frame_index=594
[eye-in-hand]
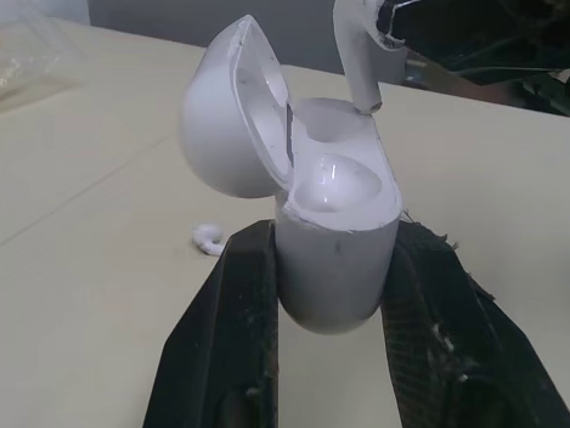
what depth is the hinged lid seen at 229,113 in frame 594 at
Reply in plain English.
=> Measured from the camera, the hinged lid seen at 229,113 in frame 594 is 67 mm away.
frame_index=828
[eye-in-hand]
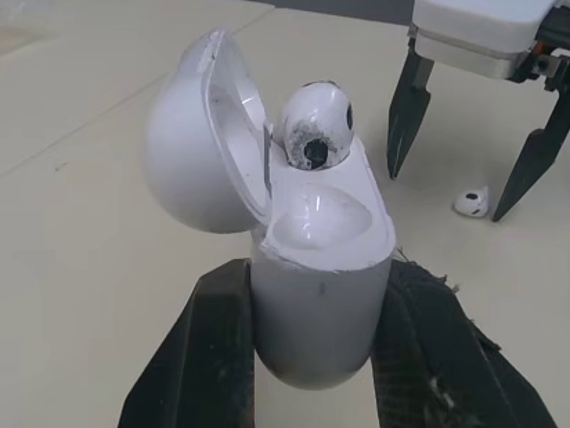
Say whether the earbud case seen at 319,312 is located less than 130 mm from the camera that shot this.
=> yes
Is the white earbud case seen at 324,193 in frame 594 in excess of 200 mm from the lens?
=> no
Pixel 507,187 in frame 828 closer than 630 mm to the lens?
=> yes
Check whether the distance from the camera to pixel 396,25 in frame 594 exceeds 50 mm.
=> yes
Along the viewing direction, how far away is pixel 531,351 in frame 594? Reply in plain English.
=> Pixel 531,351 in frame 594 is at a depth of 64 mm.
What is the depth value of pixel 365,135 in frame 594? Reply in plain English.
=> In camera coordinates, pixel 365,135 in frame 594 has a depth of 87 mm.
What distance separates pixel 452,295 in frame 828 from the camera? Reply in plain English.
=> The camera's distance to pixel 452,295 in frame 828 comes out to 78 mm.
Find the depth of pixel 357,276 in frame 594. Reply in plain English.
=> Pixel 357,276 in frame 594 appears at a camera distance of 76 mm.
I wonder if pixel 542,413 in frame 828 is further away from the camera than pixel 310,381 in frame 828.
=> no
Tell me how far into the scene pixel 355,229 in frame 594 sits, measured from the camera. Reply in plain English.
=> Along the camera's viewing axis, pixel 355,229 in frame 594 is 70 mm out.
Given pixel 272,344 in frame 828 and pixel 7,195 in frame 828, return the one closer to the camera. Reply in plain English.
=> Between pixel 272,344 in frame 828 and pixel 7,195 in frame 828, the lens is nearest to pixel 272,344 in frame 828.
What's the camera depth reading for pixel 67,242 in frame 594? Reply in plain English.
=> The distance from the camera to pixel 67,242 in frame 594 is 262 mm.
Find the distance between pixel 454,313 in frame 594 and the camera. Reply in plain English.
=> The estimated depth of pixel 454,313 in frame 594 from the camera is 65 mm.
